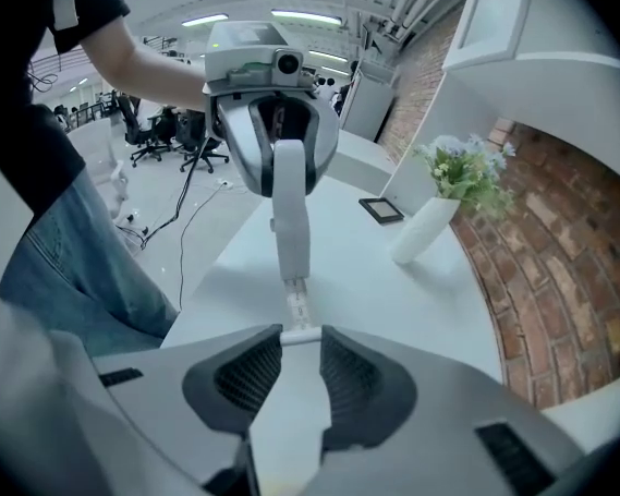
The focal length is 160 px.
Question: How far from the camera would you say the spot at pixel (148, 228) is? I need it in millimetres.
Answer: I'd say 1014 mm.

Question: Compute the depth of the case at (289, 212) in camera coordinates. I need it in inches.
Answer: It's roughly 3.4 in from the lens.

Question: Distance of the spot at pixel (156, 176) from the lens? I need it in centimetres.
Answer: 143.4 cm.

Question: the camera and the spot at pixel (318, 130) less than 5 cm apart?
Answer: No

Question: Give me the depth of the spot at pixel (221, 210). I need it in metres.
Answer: It's roughly 1.352 m from the lens.

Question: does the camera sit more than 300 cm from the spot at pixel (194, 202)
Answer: No

